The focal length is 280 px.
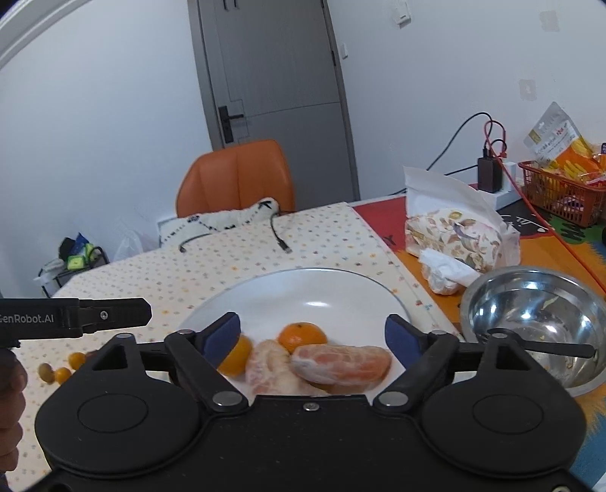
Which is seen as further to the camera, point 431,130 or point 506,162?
point 431,130

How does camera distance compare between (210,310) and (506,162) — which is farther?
(506,162)

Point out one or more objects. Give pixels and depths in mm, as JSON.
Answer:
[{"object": "steel bowl", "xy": [530, 314], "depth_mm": 191}, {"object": "peeled grapefruit segment", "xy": [341, 364], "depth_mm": 174}]

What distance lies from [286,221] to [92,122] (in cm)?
174.8

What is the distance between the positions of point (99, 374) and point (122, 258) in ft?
5.748

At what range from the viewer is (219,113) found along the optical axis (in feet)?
4.935

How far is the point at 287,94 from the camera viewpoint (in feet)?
5.073

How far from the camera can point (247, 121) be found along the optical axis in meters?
1.562

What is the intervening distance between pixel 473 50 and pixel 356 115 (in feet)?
3.442

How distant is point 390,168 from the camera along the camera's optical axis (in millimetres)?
1357

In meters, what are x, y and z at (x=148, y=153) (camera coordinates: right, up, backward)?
(-1.027, 0.607, -1.494)

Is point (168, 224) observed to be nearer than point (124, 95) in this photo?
Yes

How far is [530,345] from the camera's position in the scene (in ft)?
0.574

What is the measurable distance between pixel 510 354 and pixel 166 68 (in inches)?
76.45

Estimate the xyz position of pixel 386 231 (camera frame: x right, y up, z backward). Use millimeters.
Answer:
(122, 30, -454)

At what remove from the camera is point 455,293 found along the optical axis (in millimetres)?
280

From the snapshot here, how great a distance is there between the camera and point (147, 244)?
1567mm

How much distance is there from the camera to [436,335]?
0.304 feet
